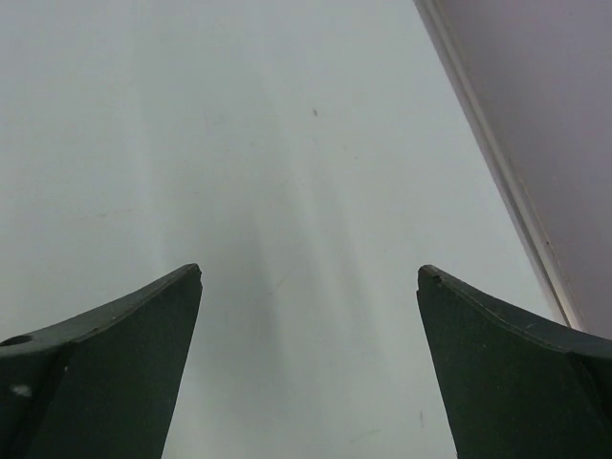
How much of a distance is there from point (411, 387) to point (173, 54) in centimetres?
36.8

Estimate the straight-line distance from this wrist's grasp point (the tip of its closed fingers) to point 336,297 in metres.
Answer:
0.168

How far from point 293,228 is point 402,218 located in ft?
0.342

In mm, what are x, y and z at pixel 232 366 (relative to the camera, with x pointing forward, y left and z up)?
(277, 58, -100)

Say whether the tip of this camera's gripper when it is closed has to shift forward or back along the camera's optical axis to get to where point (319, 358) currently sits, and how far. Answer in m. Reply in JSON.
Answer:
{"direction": "forward", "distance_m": 0.143}

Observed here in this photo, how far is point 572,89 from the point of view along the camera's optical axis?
37.2cm

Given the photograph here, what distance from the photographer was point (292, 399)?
0.279 m

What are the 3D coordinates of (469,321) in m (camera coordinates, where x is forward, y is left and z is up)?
(0.101, -0.043, -0.024)

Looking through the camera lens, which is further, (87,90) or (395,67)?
(395,67)

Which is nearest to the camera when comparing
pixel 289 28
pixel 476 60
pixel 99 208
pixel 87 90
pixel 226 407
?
pixel 226 407

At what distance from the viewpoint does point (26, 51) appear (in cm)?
32.2

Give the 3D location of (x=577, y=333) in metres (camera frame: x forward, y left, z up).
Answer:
(0.082, -0.059, -0.022)

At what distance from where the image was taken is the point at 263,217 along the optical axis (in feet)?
1.049

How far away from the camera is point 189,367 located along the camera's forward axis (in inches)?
10.65

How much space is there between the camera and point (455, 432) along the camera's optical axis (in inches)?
4.41

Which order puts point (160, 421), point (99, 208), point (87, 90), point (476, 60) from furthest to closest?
point (476, 60) → point (87, 90) → point (99, 208) → point (160, 421)

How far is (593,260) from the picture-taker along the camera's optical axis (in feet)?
1.251

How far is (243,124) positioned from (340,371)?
231 millimetres

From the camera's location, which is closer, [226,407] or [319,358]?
[226,407]

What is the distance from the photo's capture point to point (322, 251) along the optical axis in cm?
32.2

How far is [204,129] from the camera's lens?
1.097 ft

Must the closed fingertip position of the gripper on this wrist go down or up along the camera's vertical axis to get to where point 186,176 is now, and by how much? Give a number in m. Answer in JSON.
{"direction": "up", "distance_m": 0.064}

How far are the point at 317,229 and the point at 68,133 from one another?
223 mm

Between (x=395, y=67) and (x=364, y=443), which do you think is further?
(x=395, y=67)

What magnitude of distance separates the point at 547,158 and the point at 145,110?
417 mm

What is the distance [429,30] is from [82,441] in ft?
1.691

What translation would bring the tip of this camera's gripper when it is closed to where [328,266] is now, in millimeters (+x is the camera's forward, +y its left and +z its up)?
(169, -17, -12)
